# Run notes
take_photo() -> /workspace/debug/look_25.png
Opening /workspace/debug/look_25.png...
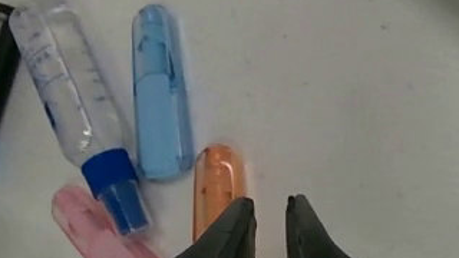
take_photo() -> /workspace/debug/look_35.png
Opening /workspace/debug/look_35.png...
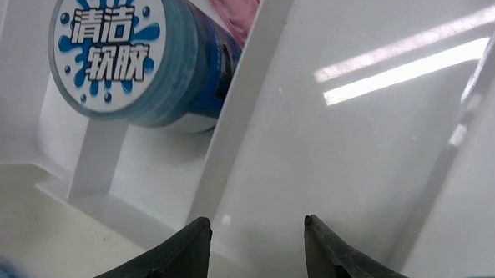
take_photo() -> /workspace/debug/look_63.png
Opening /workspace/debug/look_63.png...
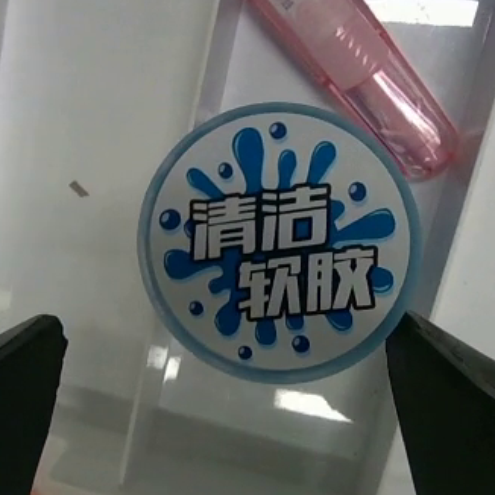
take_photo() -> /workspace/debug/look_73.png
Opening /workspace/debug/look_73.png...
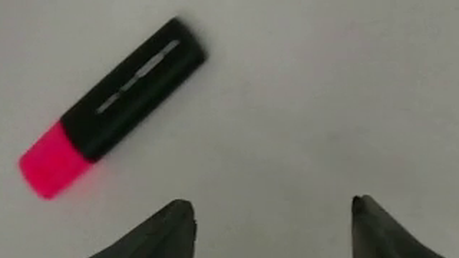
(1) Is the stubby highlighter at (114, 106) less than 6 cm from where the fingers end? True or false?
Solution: false
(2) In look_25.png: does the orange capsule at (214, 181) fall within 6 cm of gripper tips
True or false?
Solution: false
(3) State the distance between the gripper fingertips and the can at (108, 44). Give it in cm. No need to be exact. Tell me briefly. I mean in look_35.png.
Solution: Approximately 10 cm.
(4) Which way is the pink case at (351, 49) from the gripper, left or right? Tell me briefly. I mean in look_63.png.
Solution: Right!
